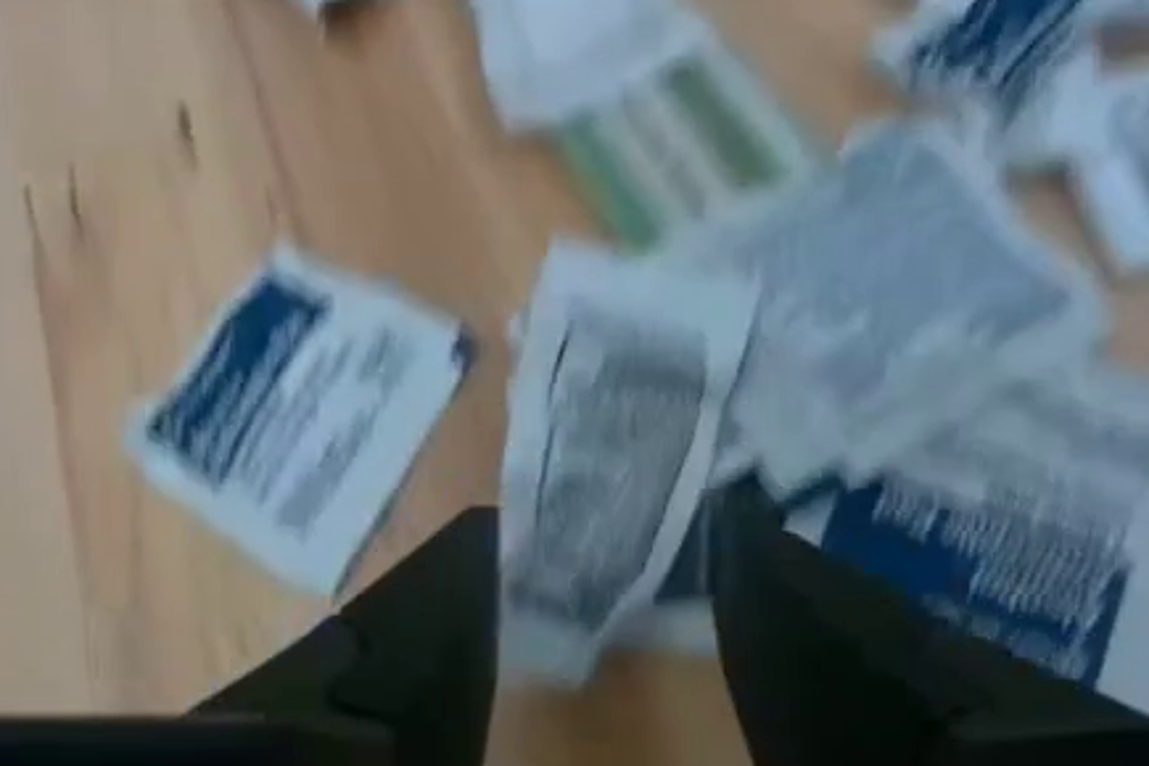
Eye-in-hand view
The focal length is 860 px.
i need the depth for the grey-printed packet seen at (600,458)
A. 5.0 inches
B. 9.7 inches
A. 5.0 inches
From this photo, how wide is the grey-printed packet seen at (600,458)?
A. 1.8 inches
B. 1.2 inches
B. 1.2 inches
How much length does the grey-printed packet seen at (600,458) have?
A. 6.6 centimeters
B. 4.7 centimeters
A. 6.6 centimeters
